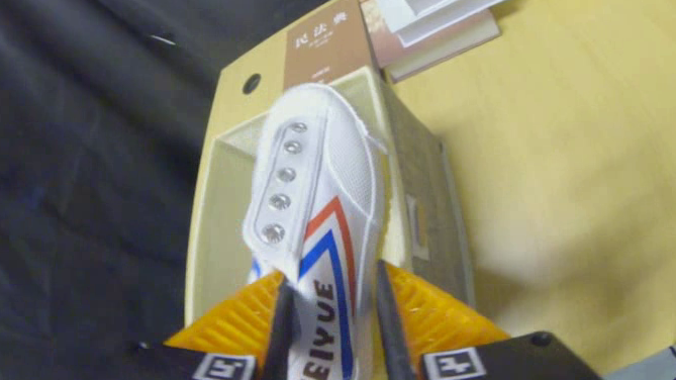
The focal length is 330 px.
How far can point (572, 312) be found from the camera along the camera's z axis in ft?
0.641

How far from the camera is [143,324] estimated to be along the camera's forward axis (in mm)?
734

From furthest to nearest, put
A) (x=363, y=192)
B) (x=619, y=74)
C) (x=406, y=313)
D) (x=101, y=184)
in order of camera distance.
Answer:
(x=101, y=184), (x=619, y=74), (x=363, y=192), (x=406, y=313)

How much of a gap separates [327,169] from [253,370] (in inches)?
3.70

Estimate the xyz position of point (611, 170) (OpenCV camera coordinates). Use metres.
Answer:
(0.218, -0.007, 0.198)

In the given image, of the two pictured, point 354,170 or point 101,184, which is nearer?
point 354,170

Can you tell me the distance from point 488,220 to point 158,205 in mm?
901

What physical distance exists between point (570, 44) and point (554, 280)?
248 mm

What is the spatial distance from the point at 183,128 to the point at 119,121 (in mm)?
218

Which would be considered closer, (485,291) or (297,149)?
(297,149)

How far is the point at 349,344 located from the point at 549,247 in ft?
0.658

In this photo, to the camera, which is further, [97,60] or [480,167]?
[97,60]

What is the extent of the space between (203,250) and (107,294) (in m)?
0.713

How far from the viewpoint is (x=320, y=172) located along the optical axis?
13.6 cm

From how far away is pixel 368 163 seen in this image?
0.456 ft

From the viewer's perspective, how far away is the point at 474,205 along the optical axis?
276 mm

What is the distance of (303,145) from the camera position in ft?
0.470

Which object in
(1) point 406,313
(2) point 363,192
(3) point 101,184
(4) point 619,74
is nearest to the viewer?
(1) point 406,313

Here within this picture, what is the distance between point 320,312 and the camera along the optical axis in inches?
4.33

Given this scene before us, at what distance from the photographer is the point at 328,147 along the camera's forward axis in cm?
14.1

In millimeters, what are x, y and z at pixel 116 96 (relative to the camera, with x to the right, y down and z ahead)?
(-731, -320, 873)

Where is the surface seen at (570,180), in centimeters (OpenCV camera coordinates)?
(18.8, -0.1, 22.2)

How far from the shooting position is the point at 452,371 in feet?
0.188
